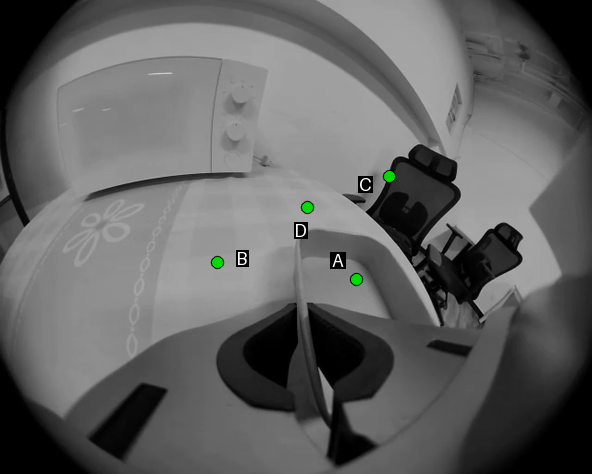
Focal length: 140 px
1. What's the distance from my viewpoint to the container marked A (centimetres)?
14.9 centimetres
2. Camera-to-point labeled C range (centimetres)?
87.9 centimetres
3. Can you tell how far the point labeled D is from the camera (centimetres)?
27.8 centimetres
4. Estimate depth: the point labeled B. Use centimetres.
13.3 centimetres
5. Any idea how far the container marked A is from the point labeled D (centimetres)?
17.3 centimetres
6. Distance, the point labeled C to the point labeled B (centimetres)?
116.8 centimetres
